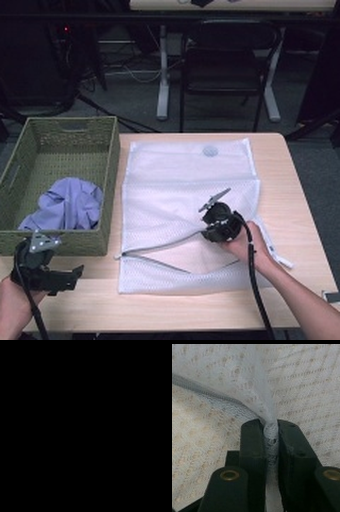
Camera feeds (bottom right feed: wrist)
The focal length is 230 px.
Estimate depth: the surface at 225,441. Don't use digits.

One hundred forty-two millimetres

Which one is more in the foreground, the surface at 235,352 or the surface at 176,407?

The surface at 235,352

What is the direct line distance between the surface at 225,441 and the surface at 275,445? Don't use digits.

Fifty-three millimetres

Is the surface at 275,445 nearer to the point the photo was taken from than the surface at 327,447?

Yes

how far away is the surface at 206,425 from the camera in this shot
Don't use digits.

One hundred forty-eight millimetres

